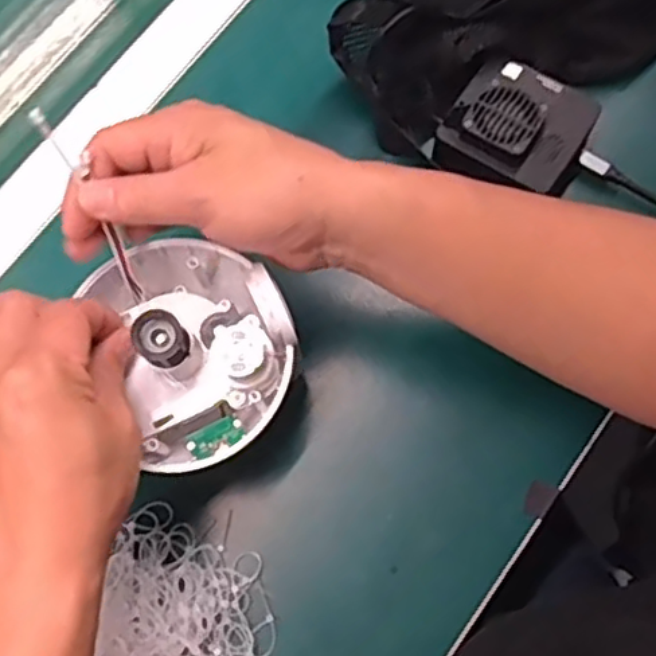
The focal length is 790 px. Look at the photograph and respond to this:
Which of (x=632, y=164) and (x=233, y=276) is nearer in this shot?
(x=233, y=276)

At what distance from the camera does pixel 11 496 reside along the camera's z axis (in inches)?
12.50

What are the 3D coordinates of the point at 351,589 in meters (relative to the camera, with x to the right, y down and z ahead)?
(0.013, 0.142, 0.431)

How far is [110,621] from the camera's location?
0.410 metres

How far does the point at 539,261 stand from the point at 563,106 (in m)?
0.156

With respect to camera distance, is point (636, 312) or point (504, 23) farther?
point (504, 23)

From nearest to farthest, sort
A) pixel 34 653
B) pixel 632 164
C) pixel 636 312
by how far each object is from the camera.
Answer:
pixel 34 653 < pixel 636 312 < pixel 632 164

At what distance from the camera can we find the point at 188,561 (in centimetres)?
43.2

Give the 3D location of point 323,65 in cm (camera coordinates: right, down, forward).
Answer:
(-0.3, -16.4, 49.8)

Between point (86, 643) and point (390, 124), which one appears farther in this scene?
point (390, 124)

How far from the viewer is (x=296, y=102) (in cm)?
50.4

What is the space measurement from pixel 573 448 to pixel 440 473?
2.98 inches

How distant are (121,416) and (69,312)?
0.169 ft

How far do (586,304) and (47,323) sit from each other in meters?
0.243

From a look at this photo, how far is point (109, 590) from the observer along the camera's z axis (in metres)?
0.417

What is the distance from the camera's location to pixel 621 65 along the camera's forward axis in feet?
1.680

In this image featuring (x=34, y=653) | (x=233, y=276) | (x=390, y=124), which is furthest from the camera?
(x=390, y=124)

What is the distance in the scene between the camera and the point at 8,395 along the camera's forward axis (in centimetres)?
31.9

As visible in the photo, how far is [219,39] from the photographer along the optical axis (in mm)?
533

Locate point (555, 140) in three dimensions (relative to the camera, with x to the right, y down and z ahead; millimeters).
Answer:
(132, -109, 464)

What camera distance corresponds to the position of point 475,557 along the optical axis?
42.6 centimetres

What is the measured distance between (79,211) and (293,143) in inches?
4.10

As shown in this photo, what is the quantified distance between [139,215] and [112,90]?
0.213 meters
